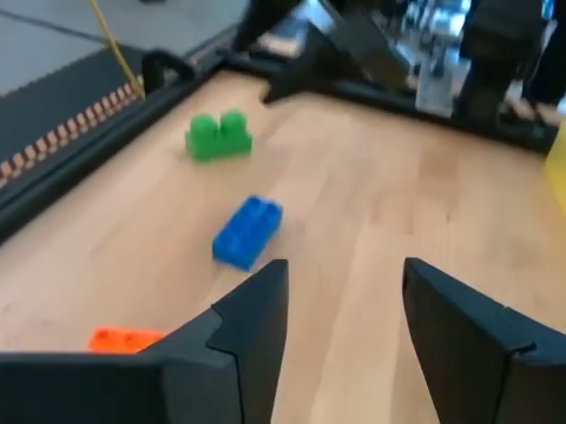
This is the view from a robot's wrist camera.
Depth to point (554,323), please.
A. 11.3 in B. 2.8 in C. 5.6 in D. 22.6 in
A. 11.3 in
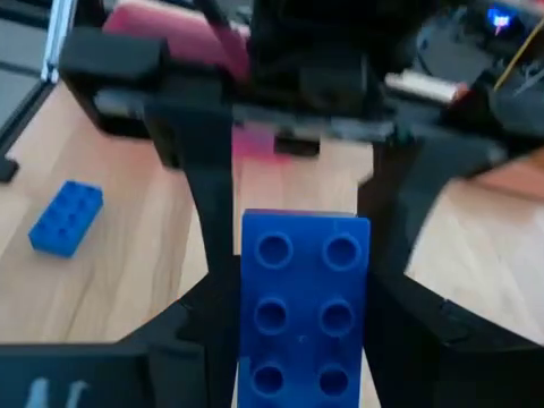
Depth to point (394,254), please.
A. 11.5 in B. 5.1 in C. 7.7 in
B. 5.1 in
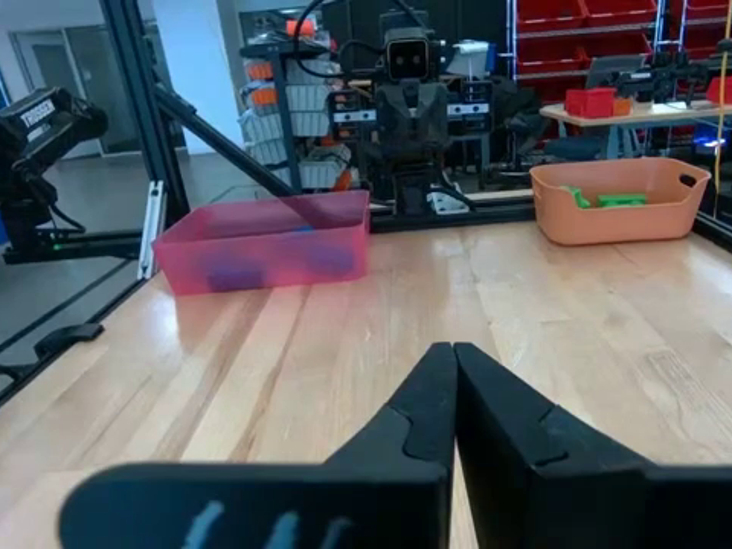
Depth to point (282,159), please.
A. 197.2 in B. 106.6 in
B. 106.6 in
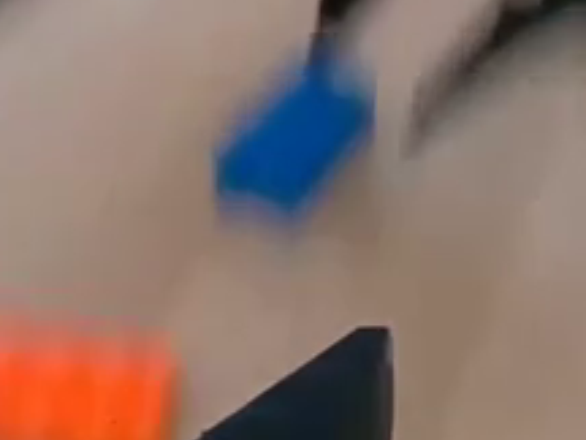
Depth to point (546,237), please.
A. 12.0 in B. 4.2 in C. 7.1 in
A. 12.0 in
